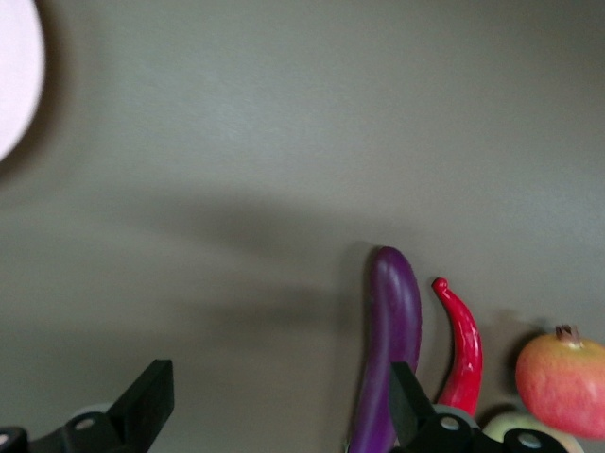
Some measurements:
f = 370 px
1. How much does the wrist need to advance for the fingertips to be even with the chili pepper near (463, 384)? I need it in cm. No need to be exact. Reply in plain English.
Projected onto the approach axis, the distance from the fingertips to the chili pepper near (463, 384) comes to 14 cm.
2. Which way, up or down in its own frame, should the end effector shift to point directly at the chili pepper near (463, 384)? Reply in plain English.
In the tool frame, pointing straight at the chili pepper near (463, 384) requires the gripper to move down.
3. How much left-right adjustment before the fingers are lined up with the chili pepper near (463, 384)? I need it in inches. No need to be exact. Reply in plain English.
With respect to the gripper tips, the lateral displacement of the chili pepper near (463, 384) is 6 in right.
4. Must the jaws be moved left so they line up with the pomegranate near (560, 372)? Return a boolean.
False
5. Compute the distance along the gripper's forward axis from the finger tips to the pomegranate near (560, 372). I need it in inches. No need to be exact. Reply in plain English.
Along where the gripper points, the separation between its tips and the pomegranate near (560, 372) is 4 in.
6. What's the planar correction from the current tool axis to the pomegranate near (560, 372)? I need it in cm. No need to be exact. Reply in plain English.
In the gripper frame, pointing the fingers straight at the pomegranate near (560, 372) calls for a shift of 21 cm right and 6 cm down.
